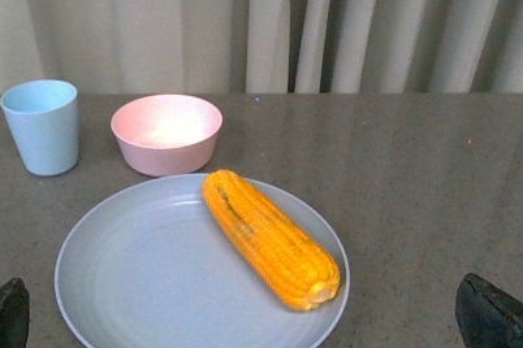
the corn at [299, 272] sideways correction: Right by 0.064 m.
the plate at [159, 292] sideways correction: Left by 0.039 m.
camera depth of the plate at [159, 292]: 0.407 m.
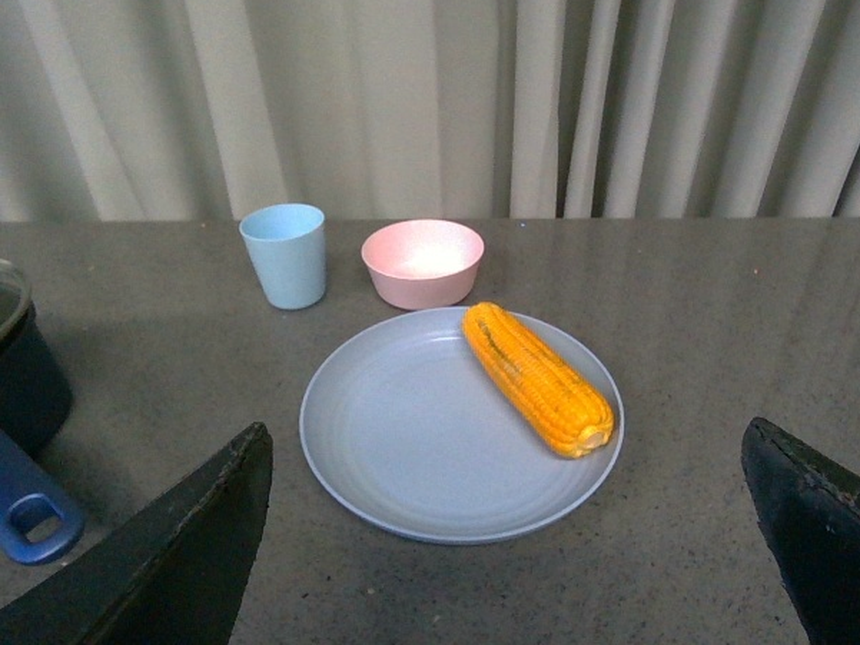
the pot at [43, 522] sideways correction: Left by 0.209 m.
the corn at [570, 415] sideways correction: Right by 0.064 m.
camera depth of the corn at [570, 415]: 0.371 m.
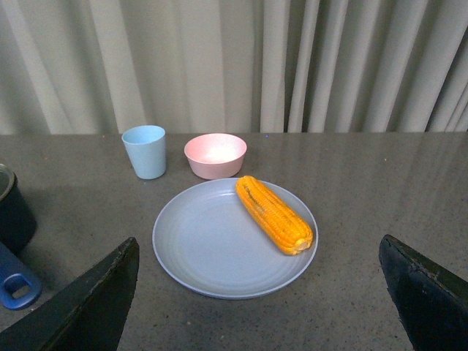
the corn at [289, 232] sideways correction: Right by 0.063 m.
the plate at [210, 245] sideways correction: Left by 0.042 m.
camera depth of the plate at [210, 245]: 0.407 m.
